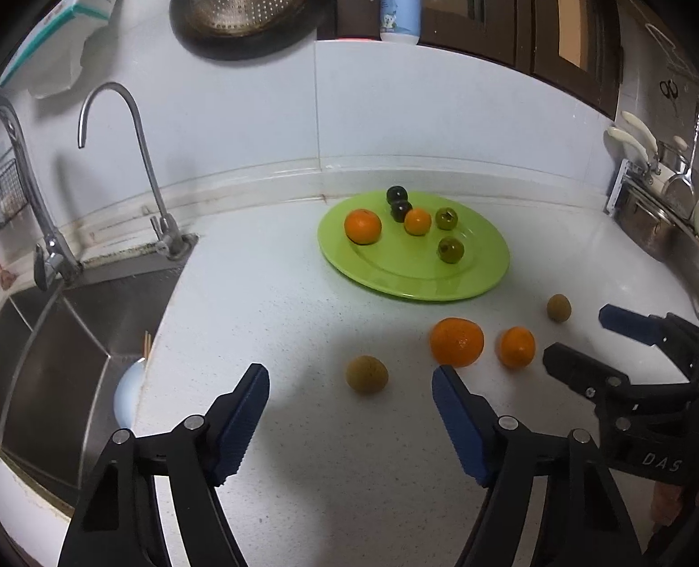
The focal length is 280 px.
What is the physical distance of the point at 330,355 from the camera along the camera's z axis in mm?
203

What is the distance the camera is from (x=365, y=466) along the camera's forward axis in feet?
0.459

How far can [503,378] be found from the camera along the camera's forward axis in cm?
18.1

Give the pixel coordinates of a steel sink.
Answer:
[61,350]

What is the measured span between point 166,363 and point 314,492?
16.0cm

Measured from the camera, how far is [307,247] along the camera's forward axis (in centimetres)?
31.0

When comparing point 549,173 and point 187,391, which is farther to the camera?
point 549,173

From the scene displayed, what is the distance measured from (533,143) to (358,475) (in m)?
0.556

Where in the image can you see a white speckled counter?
(308, 440)

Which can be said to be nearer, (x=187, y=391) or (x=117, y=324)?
(x=187, y=391)

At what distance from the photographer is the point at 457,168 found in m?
0.403

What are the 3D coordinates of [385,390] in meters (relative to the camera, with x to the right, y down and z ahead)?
(0.025, 0.074, 0.180)

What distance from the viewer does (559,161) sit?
1.311 ft

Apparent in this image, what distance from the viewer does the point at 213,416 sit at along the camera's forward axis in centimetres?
7.3

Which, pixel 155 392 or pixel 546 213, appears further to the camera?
pixel 546 213

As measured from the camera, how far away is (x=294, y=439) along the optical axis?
6.05 inches

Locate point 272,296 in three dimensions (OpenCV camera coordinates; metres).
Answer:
(-0.072, 0.012, 0.251)

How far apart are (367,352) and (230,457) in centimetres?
14.8

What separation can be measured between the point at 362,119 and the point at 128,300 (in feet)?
1.461
